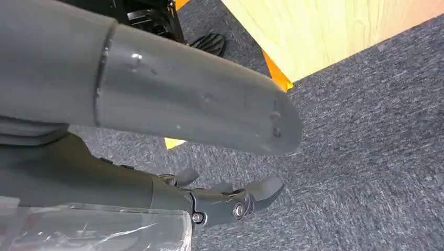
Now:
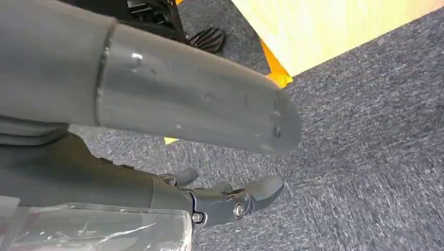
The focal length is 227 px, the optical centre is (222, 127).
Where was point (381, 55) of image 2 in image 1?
[382, 61]
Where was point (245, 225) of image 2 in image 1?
[246, 230]
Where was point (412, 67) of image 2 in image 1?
[413, 74]
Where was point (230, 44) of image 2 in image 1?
[231, 49]
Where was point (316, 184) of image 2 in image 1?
[317, 190]
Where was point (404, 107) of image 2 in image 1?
[405, 114]
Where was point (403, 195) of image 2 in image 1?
[405, 202]
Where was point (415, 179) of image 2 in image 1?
[417, 186]
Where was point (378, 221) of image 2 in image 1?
[380, 228]
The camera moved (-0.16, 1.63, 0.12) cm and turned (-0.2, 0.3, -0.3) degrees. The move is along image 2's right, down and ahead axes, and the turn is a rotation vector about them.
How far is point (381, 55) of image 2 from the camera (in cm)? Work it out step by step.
Match in image 1: (382, 61)
Lens distortion: small
Corrected for the turn = (382, 61) rotated by (0.2, -0.3, 0.3) degrees = (381, 61)
Shift in y = 61 - 55 = 6 px, too small to triangulate
Depth ≈ 56.4 cm
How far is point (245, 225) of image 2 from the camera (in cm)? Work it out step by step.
Match in image 1: (246, 230)
Lens distortion: small
Corrected for the turn = (246, 230) rotated by (0.2, -0.3, 0.3) degrees = (244, 229)
Shift in y = 229 - 225 = 4 px, too small to triangulate
Depth ≈ 69.6 cm
